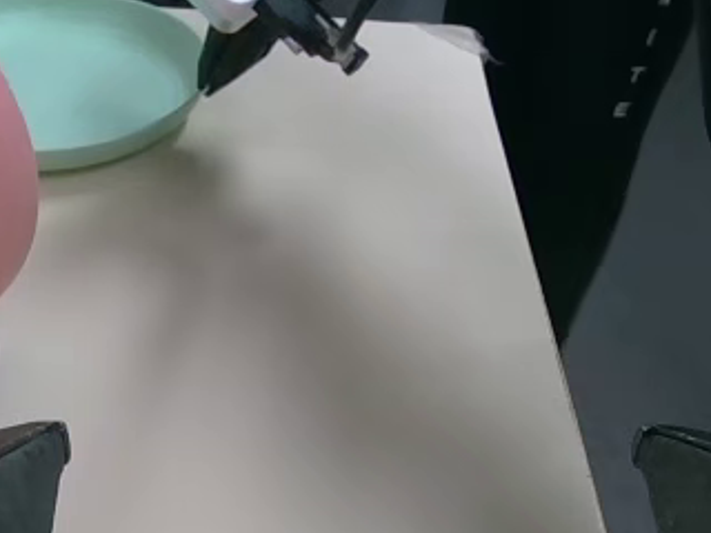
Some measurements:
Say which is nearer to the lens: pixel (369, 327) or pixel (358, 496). pixel (358, 496)
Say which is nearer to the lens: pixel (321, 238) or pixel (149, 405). pixel (149, 405)
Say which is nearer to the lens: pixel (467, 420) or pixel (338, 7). pixel (467, 420)
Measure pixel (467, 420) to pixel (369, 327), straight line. 62 millimetres
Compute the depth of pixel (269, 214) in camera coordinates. 431 millimetres
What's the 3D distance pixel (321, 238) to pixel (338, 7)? 106 millimetres
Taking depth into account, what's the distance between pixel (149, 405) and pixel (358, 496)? 88 millimetres
